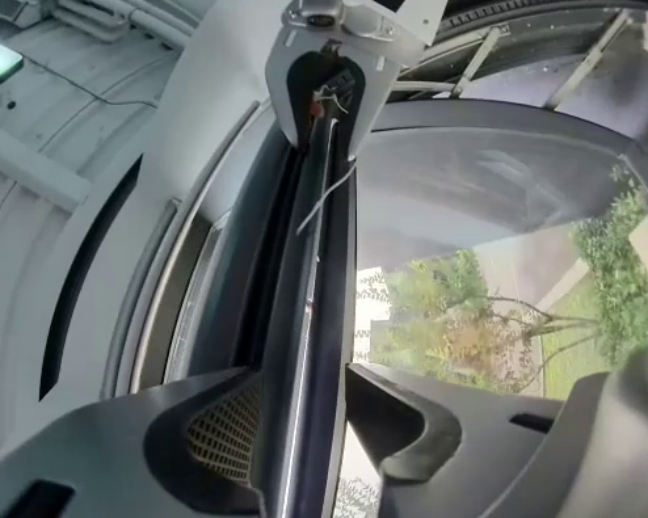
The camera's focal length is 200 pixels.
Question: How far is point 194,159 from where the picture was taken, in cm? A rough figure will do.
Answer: Around 49 cm.

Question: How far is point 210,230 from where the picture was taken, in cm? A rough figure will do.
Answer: Around 74 cm.

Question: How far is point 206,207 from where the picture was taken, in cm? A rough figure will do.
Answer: Around 65 cm.

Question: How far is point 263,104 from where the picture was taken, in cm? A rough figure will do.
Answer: Around 35 cm.

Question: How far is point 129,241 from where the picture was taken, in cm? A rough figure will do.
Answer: Around 51 cm.

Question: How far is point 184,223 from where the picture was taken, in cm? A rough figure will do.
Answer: Around 19 cm.

